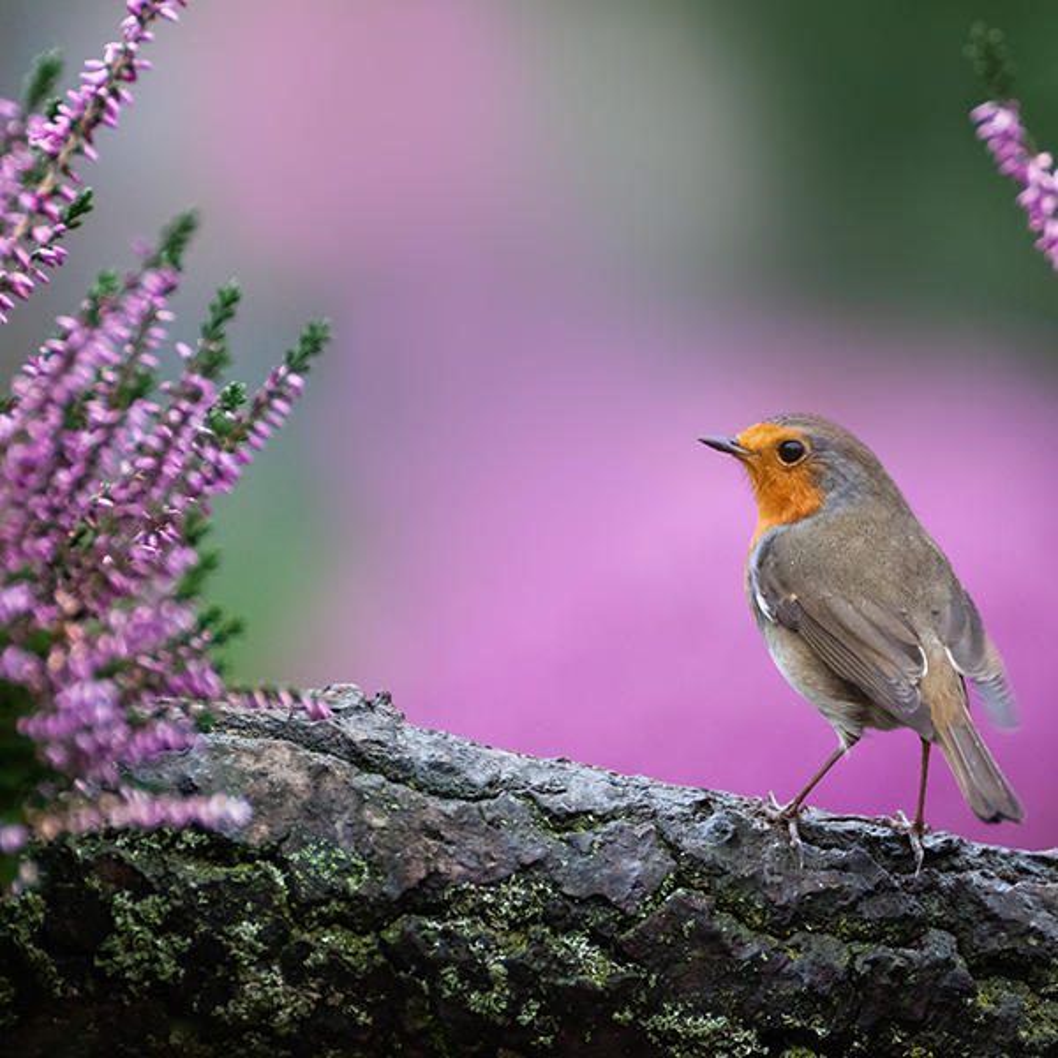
Compared to 4 centimetres, is the robin wider? Yes or no?
yes
what length is the robin
about 12.8 centimetres
how far away is the robin from the camera in this shot
about 59.5 centimetres
